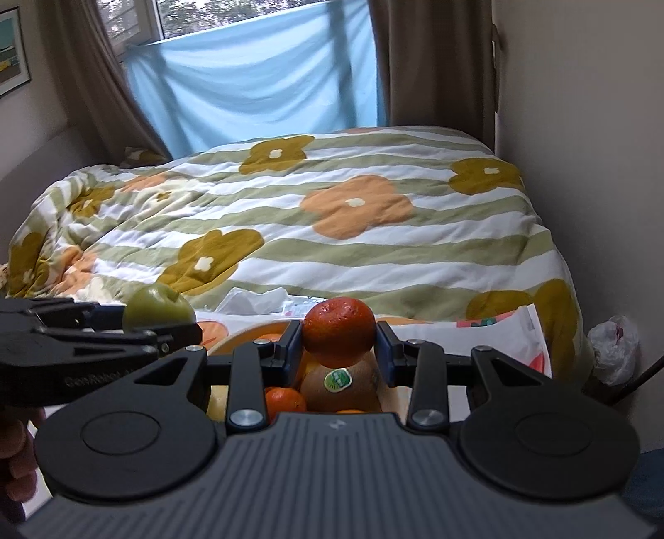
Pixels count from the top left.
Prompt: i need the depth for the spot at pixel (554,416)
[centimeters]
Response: 4.8 cm

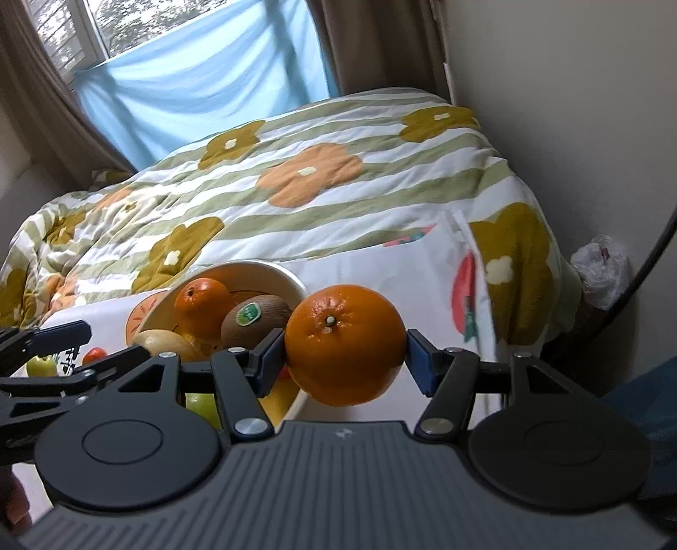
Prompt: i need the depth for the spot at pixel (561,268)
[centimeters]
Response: 47.4 cm

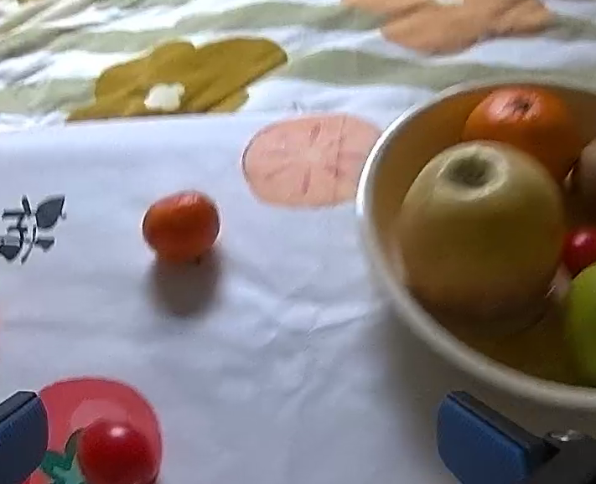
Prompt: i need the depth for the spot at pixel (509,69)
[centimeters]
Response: 70.7 cm

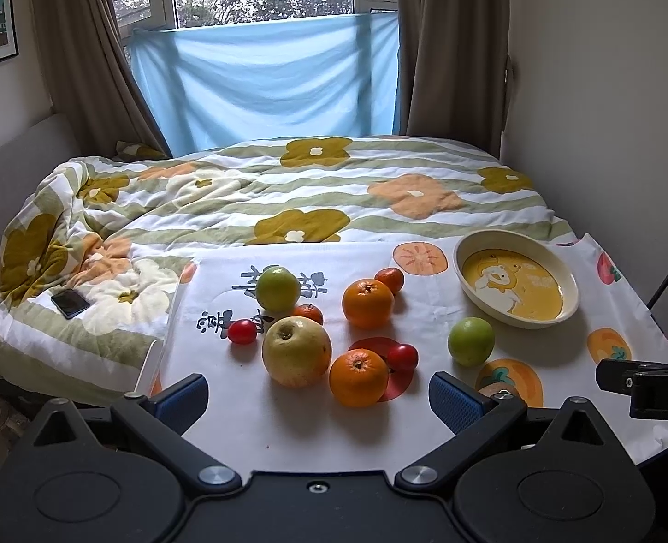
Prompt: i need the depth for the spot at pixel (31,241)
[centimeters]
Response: 71.5 cm

